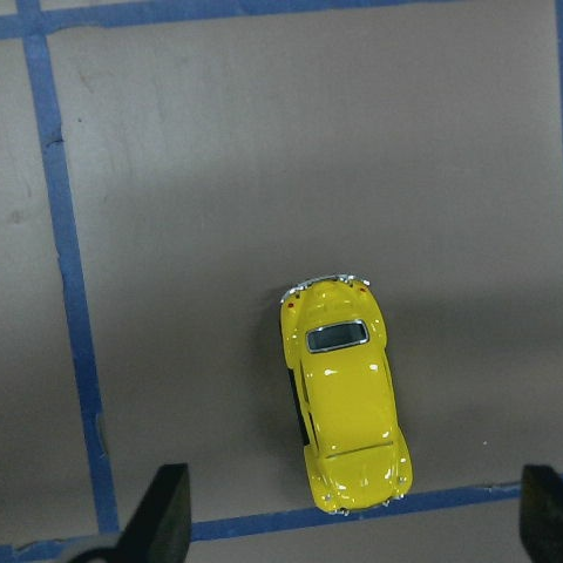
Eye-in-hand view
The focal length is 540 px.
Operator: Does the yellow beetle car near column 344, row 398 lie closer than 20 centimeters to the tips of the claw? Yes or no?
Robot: yes
